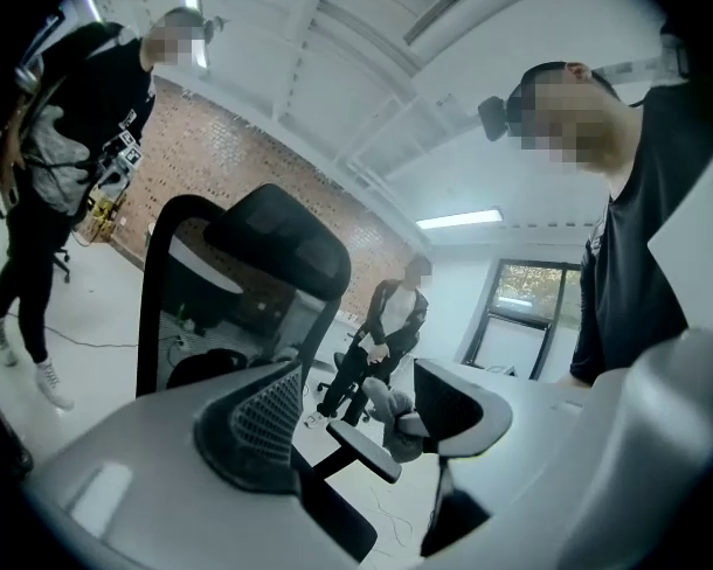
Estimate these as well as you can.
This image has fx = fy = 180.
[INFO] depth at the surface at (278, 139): 1.94 m.
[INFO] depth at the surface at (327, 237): 0.44 m.
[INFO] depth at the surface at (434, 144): 1.45 m.
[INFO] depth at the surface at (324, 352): 2.25 m.
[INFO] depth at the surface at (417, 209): 2.67 m.
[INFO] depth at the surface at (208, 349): 0.30 m.
